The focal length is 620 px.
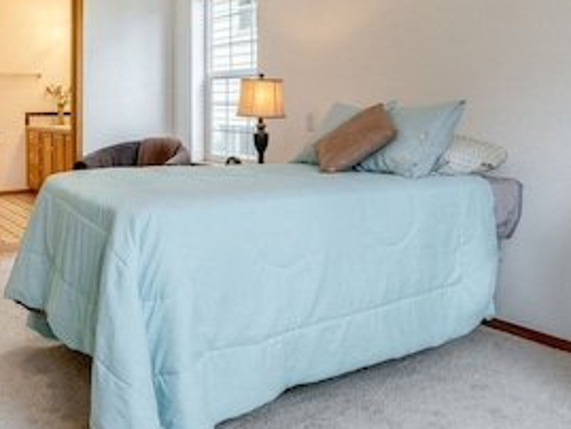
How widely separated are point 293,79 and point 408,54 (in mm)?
1000

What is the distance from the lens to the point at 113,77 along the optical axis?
5157mm

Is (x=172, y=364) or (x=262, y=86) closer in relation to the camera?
(x=172, y=364)

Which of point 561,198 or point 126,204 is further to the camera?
point 561,198

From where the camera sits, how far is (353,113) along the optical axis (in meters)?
3.40

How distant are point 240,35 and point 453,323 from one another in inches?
118

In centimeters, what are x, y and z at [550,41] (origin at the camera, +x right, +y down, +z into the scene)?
(120, -82, 303)

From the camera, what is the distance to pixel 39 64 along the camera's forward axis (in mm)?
7526

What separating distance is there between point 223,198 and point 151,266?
387 millimetres

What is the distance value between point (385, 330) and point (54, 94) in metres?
6.42

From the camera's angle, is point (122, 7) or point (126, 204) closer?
point (126, 204)

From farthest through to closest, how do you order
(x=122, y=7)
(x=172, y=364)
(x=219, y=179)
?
(x=122, y=7) > (x=219, y=179) > (x=172, y=364)

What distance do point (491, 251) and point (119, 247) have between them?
1.81 m

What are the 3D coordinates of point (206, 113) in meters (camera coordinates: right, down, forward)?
(-0.70, -0.89, 5.33)

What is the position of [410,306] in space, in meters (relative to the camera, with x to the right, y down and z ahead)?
(0.47, 0.34, 2.65)

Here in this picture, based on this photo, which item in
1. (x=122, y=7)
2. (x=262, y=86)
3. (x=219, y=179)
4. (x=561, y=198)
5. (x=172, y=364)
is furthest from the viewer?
(x=122, y=7)

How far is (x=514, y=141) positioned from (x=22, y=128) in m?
6.29

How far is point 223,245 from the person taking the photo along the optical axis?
2.02m

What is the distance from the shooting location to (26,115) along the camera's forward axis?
24.8 feet

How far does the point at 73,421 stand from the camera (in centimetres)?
218

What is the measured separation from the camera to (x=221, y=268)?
2015 mm

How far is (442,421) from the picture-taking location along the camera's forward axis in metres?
2.40

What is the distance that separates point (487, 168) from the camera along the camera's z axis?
3.07 meters
